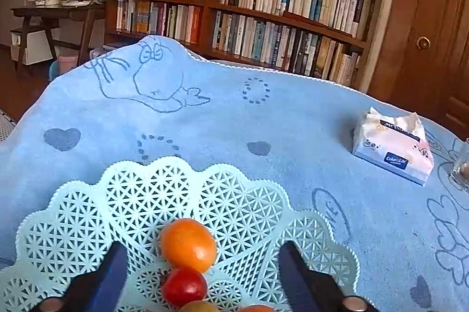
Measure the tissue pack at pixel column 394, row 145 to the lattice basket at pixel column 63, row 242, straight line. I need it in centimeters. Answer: Around 40.6 centimeters.
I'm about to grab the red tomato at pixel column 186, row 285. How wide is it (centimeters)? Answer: It measures about 2.9 centimeters.
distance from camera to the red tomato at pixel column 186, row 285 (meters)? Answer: About 0.173 meters.
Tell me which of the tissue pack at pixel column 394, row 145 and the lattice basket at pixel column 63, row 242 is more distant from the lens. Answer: the tissue pack
